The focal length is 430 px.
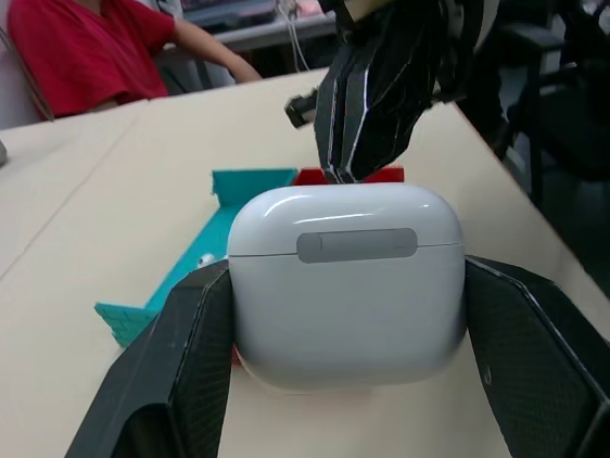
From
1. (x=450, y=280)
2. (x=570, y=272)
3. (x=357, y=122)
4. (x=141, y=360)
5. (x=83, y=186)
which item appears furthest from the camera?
(x=83, y=186)

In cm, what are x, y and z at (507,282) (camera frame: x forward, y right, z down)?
(7.8, 3.7, 1.0)

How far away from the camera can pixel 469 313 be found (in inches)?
3.57

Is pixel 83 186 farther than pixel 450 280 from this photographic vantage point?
Yes

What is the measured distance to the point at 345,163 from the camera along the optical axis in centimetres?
12.4

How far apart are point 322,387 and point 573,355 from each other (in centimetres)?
5.1

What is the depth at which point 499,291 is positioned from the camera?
7.9 centimetres

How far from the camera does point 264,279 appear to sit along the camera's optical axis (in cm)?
8.8

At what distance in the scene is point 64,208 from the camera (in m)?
0.466

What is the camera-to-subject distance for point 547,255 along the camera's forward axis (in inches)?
10.73

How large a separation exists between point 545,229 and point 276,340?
0.878ft

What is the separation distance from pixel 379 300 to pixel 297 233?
22 mm

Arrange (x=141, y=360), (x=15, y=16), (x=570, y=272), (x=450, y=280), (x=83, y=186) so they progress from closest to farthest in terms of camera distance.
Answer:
1. (x=141, y=360)
2. (x=450, y=280)
3. (x=570, y=272)
4. (x=83, y=186)
5. (x=15, y=16)

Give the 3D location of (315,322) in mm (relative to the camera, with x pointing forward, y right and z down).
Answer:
(90, 2, 20)

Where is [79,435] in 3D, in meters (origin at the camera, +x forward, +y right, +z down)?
(0.057, -0.030, 0.028)

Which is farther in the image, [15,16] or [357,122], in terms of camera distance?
[15,16]

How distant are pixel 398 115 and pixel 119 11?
3.605ft

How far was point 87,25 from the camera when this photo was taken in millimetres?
913

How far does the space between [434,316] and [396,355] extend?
0.038ft

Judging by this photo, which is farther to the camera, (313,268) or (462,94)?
(462,94)

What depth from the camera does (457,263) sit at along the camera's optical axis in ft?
0.294

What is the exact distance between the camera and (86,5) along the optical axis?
93.5 centimetres
